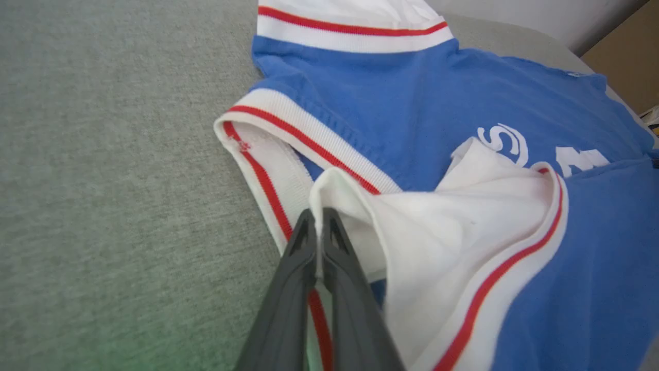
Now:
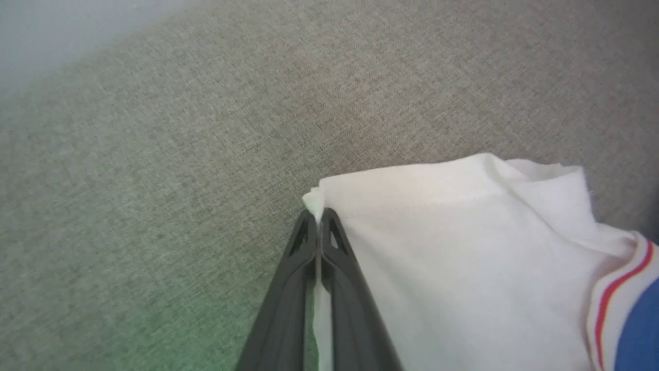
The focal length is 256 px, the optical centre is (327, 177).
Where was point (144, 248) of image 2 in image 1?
[230, 52]
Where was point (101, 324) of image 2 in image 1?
[191, 71]
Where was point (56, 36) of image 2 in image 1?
out of view
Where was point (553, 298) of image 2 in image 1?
[472, 139]
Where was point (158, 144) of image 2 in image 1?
[251, 19]
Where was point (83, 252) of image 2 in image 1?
[193, 43]
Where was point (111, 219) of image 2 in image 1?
[215, 37]
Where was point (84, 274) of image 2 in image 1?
[190, 51]
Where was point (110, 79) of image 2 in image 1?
out of view
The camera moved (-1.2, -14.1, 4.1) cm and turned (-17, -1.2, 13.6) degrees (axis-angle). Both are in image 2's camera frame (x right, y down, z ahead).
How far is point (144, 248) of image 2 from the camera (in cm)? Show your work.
Match in image 1: (230, 52)
Lens distortion: small
With the camera's turn undone = (230, 52) rotated by (17, 1.2, -13.6) degrees = (175, -25)
Shift in y = -25 - 248 = -273 px
Pixels from centre = -25 - 177 = -202 px
Depth = (focal length * move down - pixels from centre * move ahead) / shift = (256 * (-14.1) - (-202) * 4.1) / (-273) = (-3609.6 - (-828.2)) / (-273) = -2781.4 / (-273) = 10.2 cm
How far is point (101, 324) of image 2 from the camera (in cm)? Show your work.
Match in image 1: (191, 71)
Lens distortion: too large to triangulate
Estimated depth ≈ 9.2 cm
